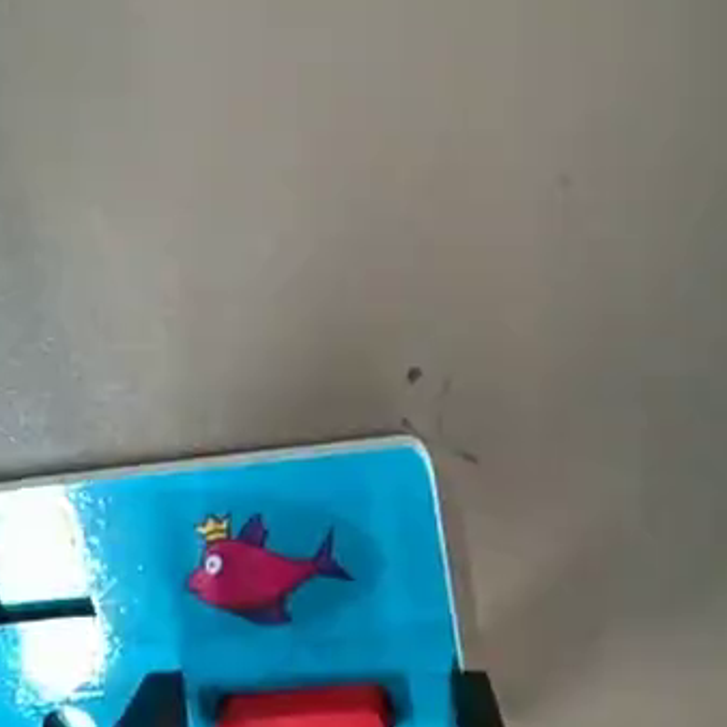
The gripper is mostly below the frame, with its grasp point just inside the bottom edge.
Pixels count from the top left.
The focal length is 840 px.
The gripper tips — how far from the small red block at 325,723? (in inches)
0.2
